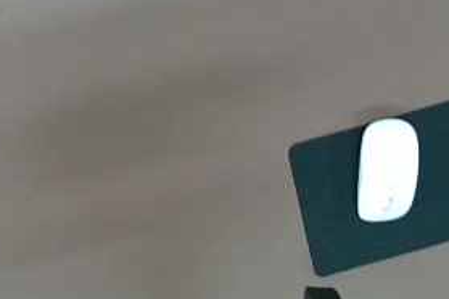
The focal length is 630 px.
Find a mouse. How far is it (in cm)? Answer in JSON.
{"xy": [388, 163], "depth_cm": 61.6}
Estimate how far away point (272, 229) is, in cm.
64.9
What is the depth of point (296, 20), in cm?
58.5
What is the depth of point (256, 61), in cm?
59.4
